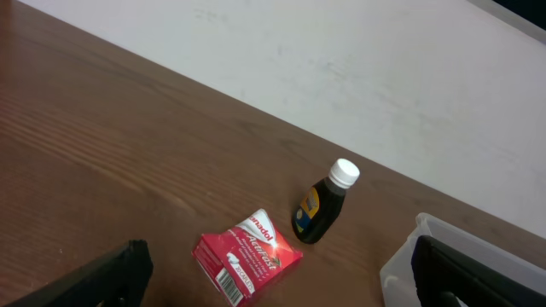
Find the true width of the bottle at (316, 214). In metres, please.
about 0.042 metres

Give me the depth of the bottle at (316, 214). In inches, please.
about 12.8 inches

